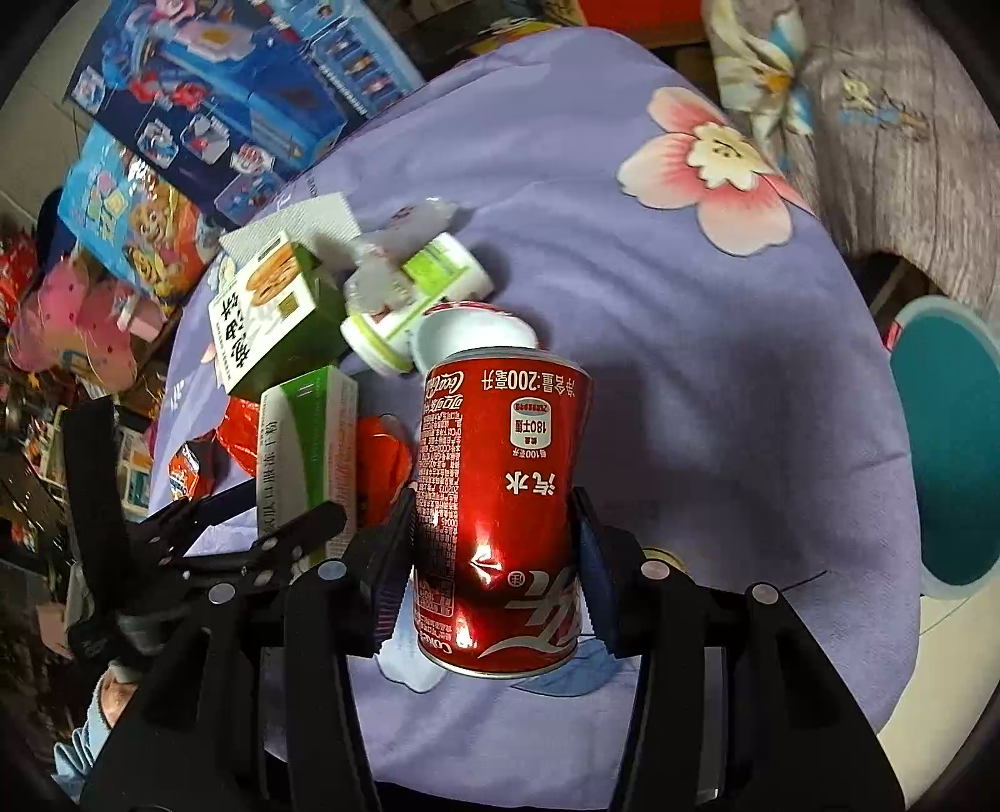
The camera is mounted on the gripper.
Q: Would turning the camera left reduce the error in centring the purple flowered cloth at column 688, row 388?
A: no
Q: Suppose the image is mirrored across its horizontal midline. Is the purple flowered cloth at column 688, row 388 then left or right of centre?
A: right
